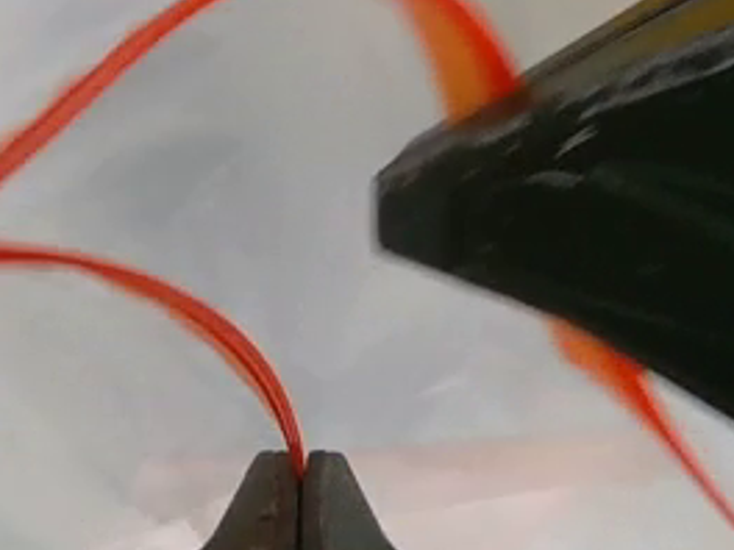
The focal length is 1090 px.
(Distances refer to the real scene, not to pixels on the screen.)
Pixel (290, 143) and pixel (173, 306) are 5.7 centimetres apart.
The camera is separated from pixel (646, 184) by 11.3 centimetres.
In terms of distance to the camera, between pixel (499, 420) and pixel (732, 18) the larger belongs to pixel (499, 420).
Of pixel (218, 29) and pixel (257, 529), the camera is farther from pixel (218, 29).
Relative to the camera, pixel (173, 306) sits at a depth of 30.5 centimetres.
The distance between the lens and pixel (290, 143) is 31.2 centimetres.
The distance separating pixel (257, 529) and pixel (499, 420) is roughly 21.1 centimetres.
